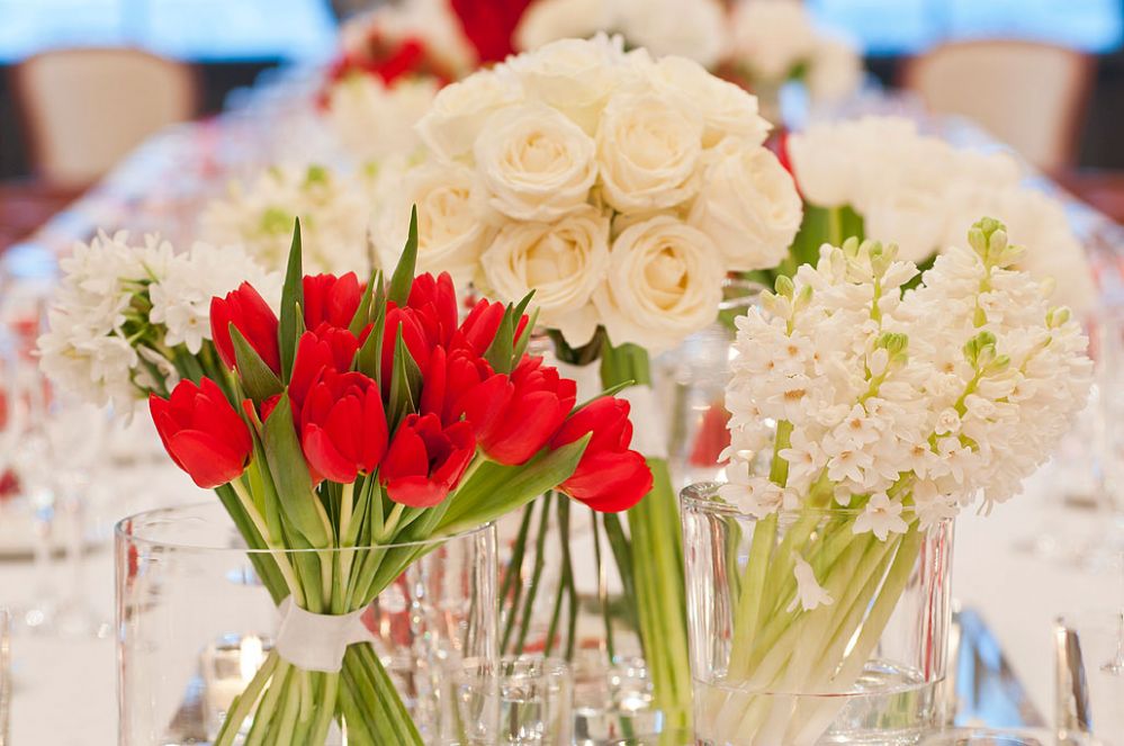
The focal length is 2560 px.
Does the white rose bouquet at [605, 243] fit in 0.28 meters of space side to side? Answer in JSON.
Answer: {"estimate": true}
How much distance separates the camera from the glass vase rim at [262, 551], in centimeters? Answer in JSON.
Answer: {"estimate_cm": 107.5}
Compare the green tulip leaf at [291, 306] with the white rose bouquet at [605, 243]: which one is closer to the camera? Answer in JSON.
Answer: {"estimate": "green tulip leaf"}
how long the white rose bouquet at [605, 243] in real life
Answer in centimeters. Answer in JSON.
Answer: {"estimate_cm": 34.4}
